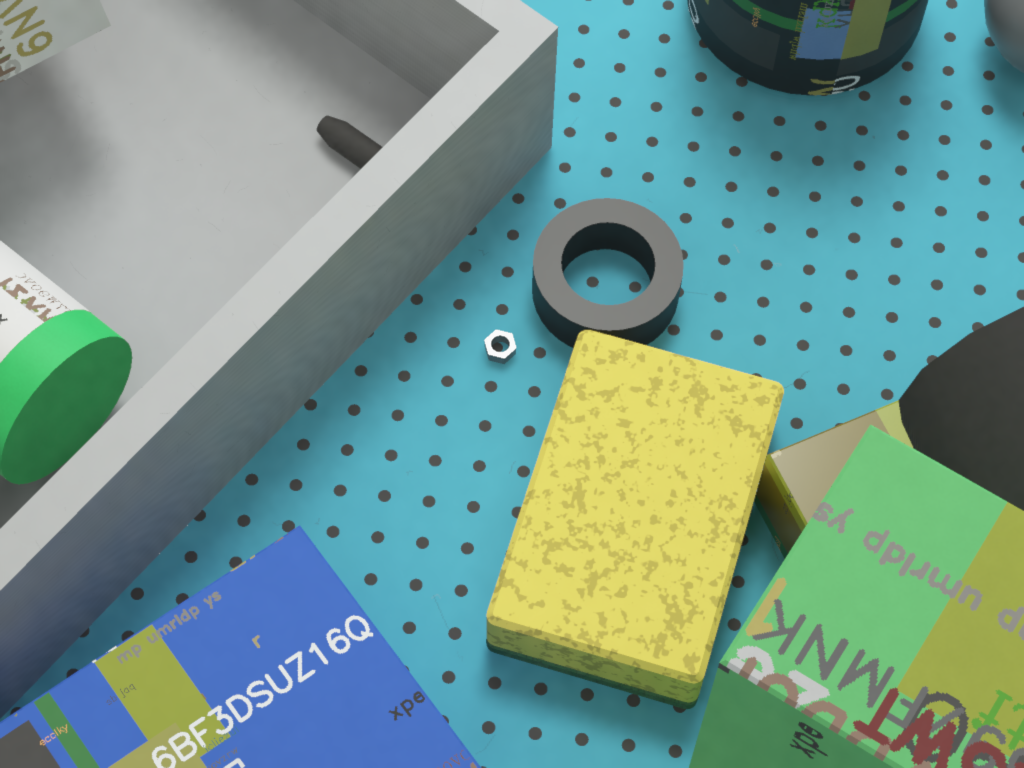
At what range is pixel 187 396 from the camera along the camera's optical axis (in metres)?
0.693

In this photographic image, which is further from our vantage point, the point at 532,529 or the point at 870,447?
the point at 532,529

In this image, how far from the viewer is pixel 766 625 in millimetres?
422

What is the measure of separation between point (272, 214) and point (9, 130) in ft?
0.330

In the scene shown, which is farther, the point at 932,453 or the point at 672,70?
the point at 672,70

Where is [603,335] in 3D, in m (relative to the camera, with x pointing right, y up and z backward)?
(0.030, 0.016, -0.756)

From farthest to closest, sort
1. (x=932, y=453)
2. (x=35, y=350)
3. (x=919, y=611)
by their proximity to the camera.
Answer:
(x=35, y=350) > (x=932, y=453) > (x=919, y=611)

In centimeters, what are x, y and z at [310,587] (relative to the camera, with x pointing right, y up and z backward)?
(-6.0, -6.1, -68.6)

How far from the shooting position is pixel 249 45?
834 mm

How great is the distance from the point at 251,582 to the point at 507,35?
0.657 ft

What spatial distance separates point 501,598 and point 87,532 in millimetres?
129

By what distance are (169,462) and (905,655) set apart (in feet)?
1.119

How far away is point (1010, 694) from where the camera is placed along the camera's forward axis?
0.417 metres

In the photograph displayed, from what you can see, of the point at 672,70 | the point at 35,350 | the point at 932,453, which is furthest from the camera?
the point at 672,70

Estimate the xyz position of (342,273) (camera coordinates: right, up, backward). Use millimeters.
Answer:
(-54, 35, -731)

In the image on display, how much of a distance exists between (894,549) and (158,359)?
0.400 m

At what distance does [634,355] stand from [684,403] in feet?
0.077

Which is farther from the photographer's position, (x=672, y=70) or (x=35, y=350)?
(x=672, y=70)

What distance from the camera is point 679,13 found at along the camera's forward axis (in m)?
0.846

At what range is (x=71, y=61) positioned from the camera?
2.722ft

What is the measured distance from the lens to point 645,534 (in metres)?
0.725

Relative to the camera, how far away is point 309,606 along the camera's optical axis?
26.89 inches

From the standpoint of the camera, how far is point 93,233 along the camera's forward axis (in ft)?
2.622
